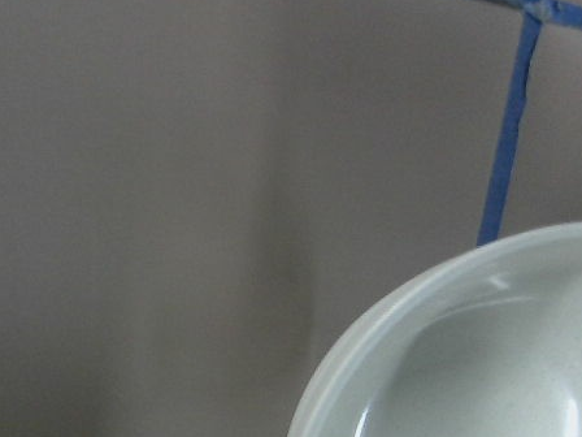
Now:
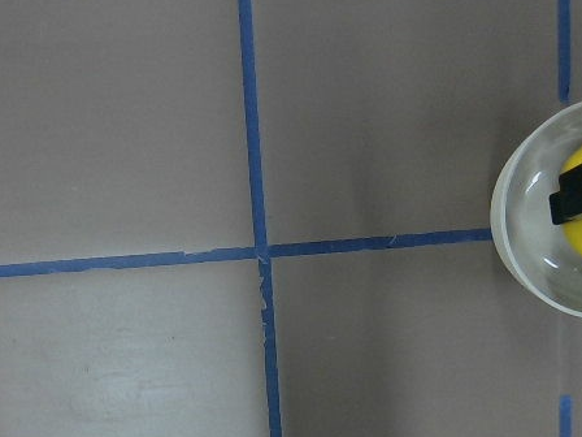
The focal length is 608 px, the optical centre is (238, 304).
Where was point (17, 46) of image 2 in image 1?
out of view
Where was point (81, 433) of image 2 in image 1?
out of view
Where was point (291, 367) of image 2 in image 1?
out of view
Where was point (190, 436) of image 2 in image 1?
out of view
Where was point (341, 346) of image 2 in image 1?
out of view
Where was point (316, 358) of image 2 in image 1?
out of view
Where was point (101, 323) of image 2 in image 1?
out of view
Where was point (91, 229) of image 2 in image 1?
out of view
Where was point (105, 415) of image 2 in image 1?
out of view
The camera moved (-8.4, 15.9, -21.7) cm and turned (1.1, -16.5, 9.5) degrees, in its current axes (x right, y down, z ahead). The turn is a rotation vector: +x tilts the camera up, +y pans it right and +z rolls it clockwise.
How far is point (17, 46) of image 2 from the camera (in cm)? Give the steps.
Same point in image 1: out of view, so can't triangulate
Estimated depth: about 46.6 cm
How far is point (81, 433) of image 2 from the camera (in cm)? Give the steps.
Same point in image 1: out of view, so can't triangulate
Estimated depth: about 51.7 cm
